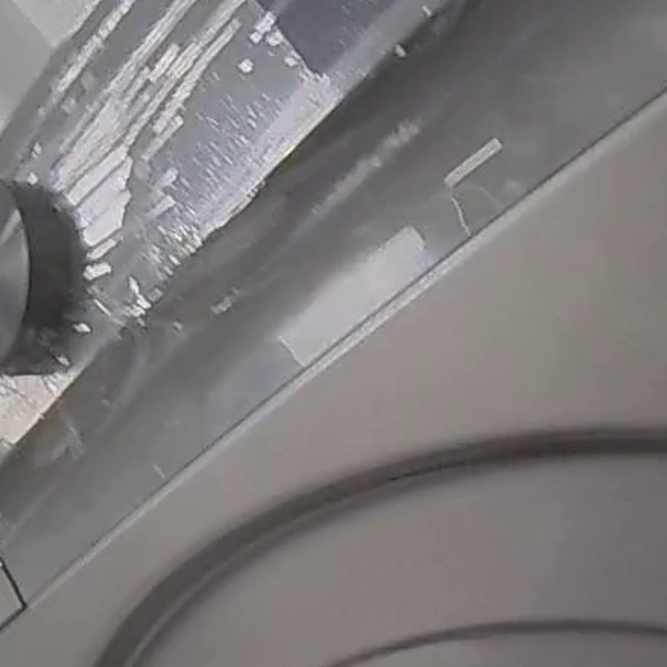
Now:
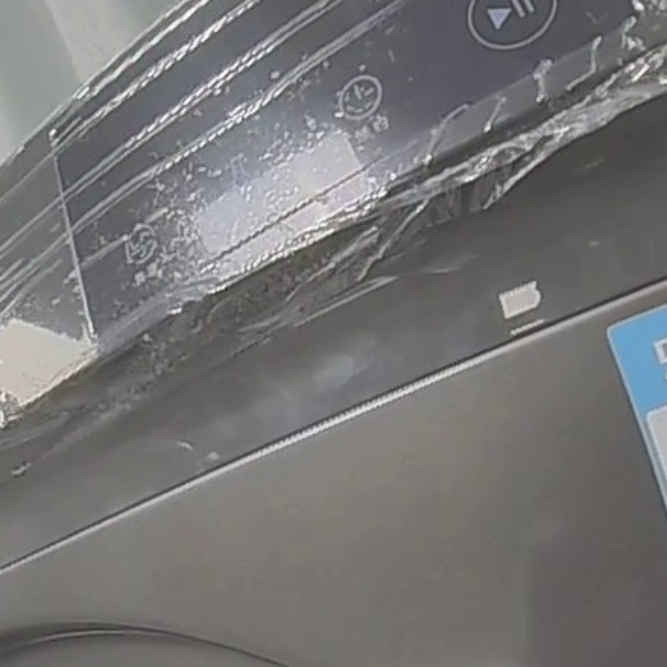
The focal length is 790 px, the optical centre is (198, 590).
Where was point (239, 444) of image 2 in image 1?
[549, 157]
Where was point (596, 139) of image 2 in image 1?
out of view
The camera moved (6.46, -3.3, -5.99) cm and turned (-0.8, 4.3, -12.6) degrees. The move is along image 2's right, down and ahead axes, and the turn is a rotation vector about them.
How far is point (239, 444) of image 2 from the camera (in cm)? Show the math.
Same point in image 1: (549, 157)
Lens distortion: too large to triangulate
Depth ~ 19.9 cm
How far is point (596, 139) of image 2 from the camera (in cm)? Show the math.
Same point in image 1: out of view, so can't triangulate
Depth ~ 12.9 cm
